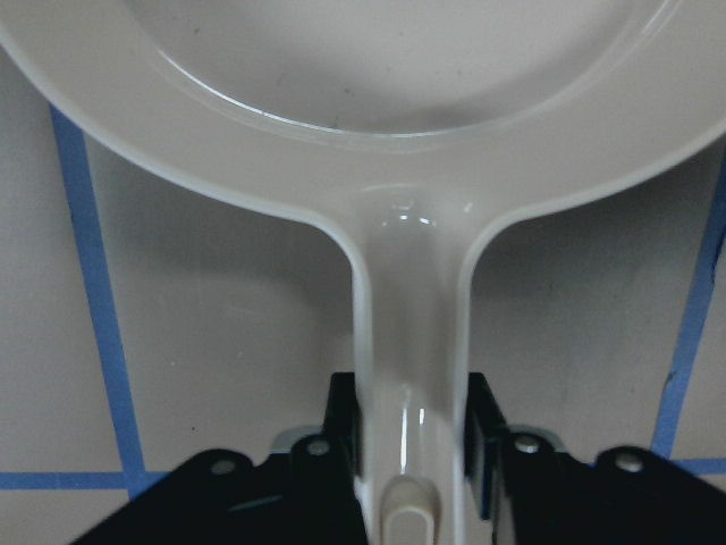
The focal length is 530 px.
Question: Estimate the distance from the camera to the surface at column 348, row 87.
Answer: approx. 187 mm

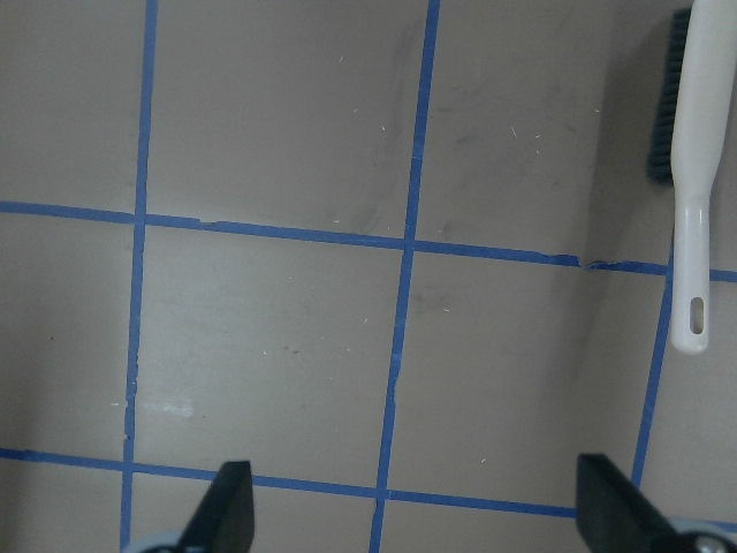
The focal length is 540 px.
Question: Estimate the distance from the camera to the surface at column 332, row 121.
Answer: approx. 470 mm

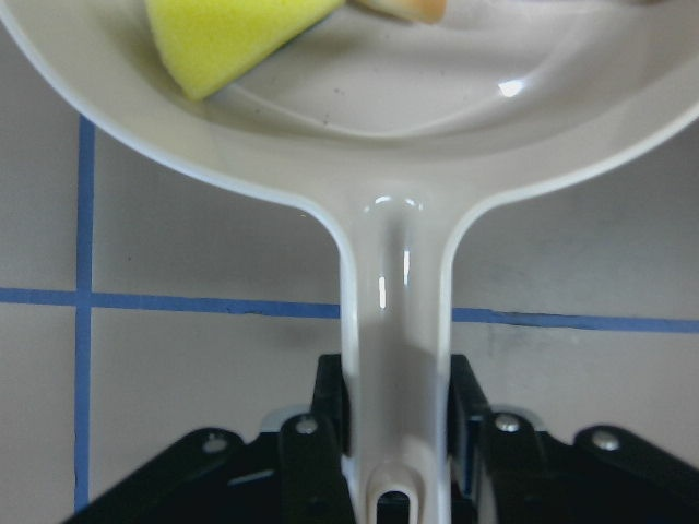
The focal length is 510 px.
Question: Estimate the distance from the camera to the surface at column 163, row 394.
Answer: approx. 328 mm

